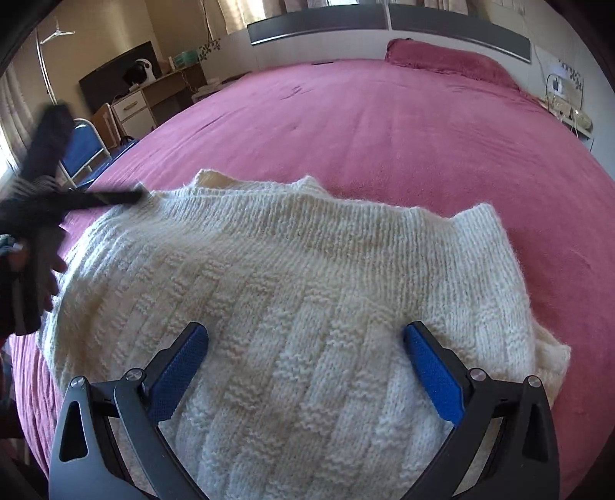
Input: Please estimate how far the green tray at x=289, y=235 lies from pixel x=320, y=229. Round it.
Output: No green tray in view, so I can't say.
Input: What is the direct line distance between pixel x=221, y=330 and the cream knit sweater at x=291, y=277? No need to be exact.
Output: 45 mm
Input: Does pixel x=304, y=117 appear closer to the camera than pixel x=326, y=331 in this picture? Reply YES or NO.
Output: NO
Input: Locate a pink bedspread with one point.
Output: x=384, y=127
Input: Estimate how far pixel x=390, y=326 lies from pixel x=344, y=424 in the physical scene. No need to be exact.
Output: Best guess: 51 mm.
